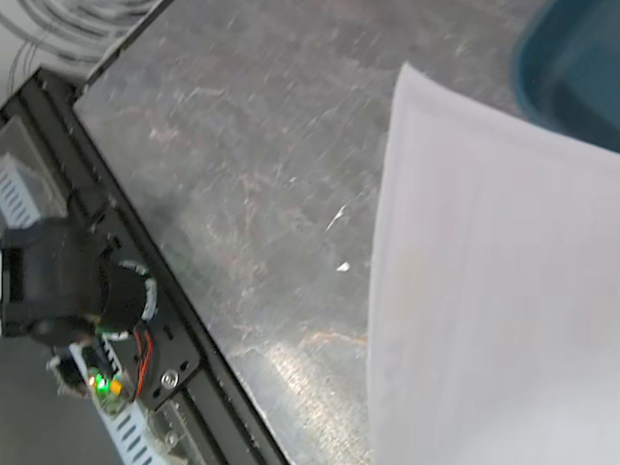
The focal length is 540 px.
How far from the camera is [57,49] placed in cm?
68.4

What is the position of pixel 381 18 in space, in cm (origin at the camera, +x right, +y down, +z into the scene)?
(7.3, -19.8, 51.9)

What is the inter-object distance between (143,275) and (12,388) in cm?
19.4

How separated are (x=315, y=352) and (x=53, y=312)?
0.685 feet

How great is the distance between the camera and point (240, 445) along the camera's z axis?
489 millimetres

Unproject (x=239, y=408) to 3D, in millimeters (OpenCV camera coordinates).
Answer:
(-60, 146, 498)

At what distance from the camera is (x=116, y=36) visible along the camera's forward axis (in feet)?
2.330

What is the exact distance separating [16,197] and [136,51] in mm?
208

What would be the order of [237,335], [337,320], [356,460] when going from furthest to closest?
[237,335] > [337,320] > [356,460]

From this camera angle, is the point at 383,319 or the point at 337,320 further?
the point at 337,320

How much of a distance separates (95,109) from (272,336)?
1.108ft

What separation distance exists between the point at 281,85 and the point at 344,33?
81 mm

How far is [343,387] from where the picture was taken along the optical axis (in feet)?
1.519

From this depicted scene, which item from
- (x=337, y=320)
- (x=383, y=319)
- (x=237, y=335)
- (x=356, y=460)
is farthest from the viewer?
(x=237, y=335)

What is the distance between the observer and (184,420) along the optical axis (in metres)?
0.515

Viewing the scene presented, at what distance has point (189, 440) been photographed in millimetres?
508

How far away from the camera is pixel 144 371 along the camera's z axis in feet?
1.722

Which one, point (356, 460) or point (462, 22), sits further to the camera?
point (462, 22)

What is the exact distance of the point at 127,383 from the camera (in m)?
0.540

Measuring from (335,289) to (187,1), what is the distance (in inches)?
14.28

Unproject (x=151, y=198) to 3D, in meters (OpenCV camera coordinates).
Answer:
(-0.162, -0.034, 0.586)

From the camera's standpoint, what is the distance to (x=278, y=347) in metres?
0.495
